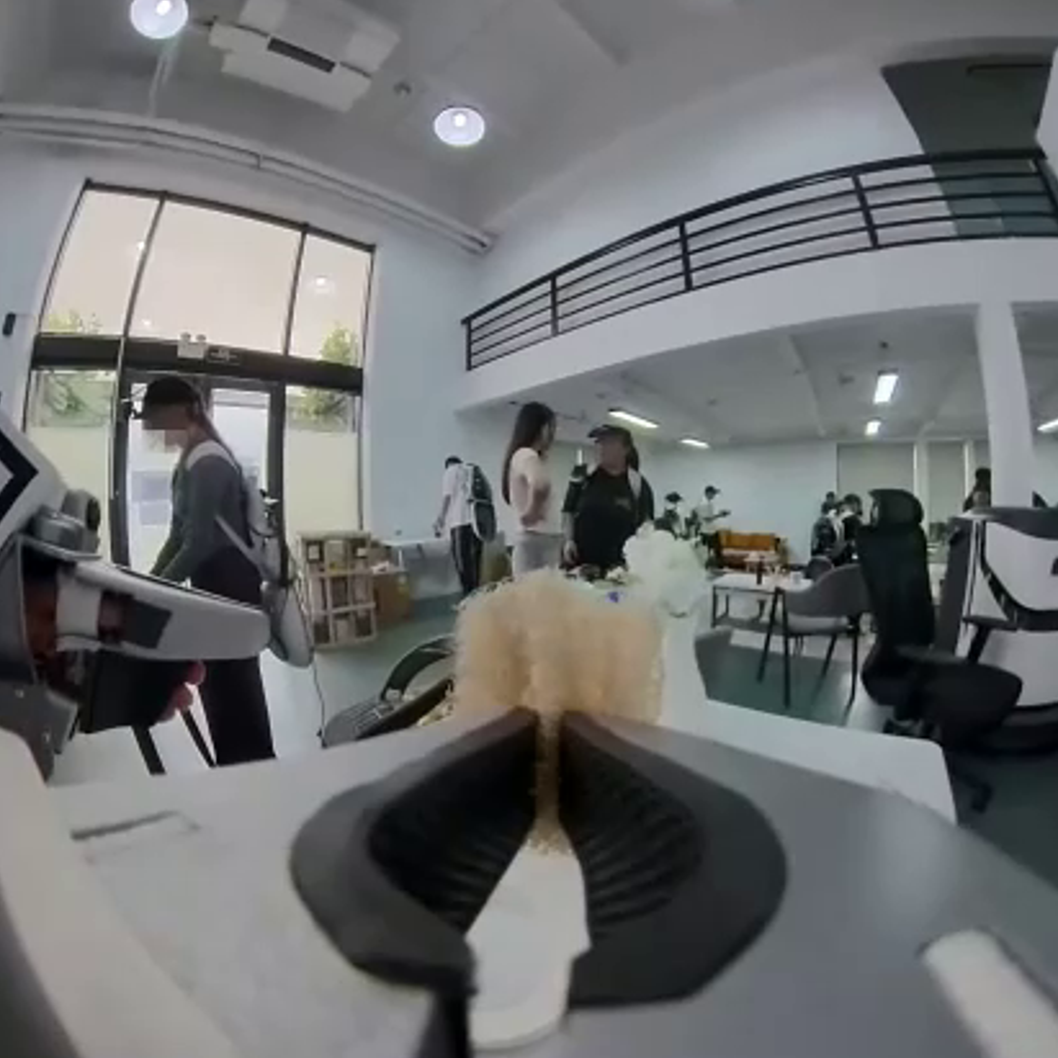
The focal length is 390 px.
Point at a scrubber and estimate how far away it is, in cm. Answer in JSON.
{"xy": [554, 642], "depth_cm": 11.9}
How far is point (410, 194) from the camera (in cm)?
382.9
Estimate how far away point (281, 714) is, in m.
1.712
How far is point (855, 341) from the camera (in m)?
2.572
